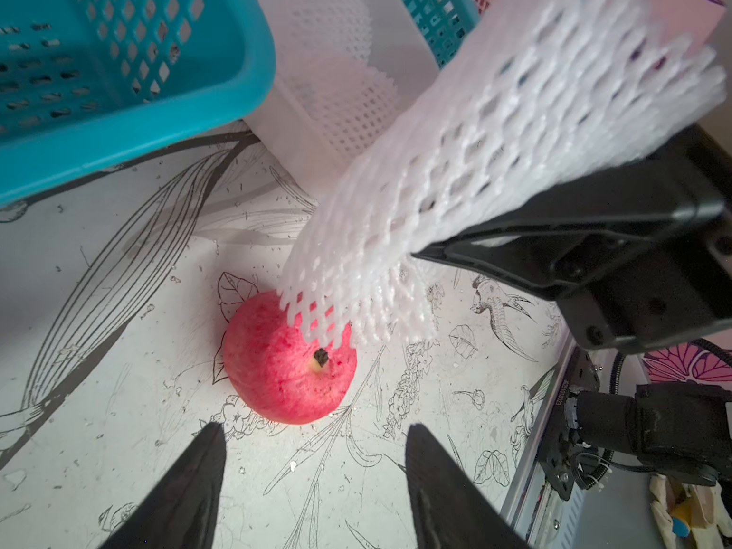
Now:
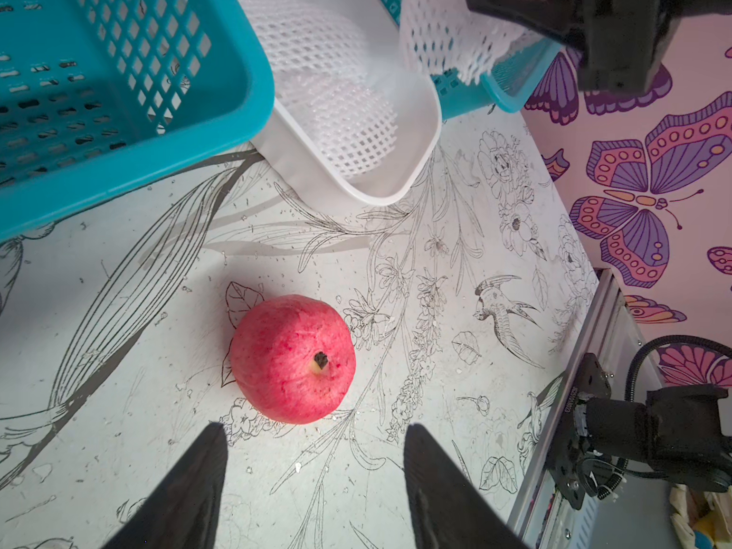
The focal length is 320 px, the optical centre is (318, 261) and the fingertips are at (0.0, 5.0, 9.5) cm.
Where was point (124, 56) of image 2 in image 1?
[105, 20]
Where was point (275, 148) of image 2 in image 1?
[272, 128]
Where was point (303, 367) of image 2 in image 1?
[302, 365]
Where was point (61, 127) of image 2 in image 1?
[34, 98]
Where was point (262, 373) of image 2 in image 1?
[258, 371]
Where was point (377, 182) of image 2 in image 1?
[378, 168]
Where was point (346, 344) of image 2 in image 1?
[347, 340]
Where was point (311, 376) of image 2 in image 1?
[311, 374]
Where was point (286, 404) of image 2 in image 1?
[284, 404]
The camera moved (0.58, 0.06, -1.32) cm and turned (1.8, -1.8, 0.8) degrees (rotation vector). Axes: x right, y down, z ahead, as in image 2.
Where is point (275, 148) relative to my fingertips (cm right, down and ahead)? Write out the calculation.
Same point in image 1: (272, 128)
Lens distortion: small
With the camera's turn undone = (272, 128) rotated by (-1.8, 1.8, -0.8) degrees = (281, 141)
Parallax in y = 141 - 148 = -7 px, too small to triangulate
Depth ≈ 23.3 cm
Right of the camera ≈ -3.1 cm
Down from the camera ≈ -7.7 cm
Offset = (right, down, depth) - fingertips = (-3.1, -7.7, 23.3) - (0.0, 5.0, 9.5) = (-3.1, -12.7, 13.8) cm
Is that point where the fingertips would close? no
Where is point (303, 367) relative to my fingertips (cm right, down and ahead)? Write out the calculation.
Same point in image 1: (302, 365)
Lens distortion: small
With the camera's turn undone = (302, 365) rotated by (-1.8, 1.8, -0.8) degrees = (313, 376)
Parallax in x = 313 - 303 = 10 px
Pixels from centre = 313 - 318 = -5 px
Depth = (focal length · move right - pixels from centre · move ahead) / parallax = (320 · 0.58 - (-5) · (-1.32)) / 10 = (185.6 - 6.6) / 10 = 179 / 10 = 17.9 cm
Right of the camera ≈ -0.8 cm
Down from the camera ≈ 5.6 cm
Offset = (right, down, depth) - fingertips = (-0.8, 5.6, 17.9) - (0.0, 5.0, 9.5) = (-0.8, 0.6, 8.4) cm
Is that point where the fingertips would close? no
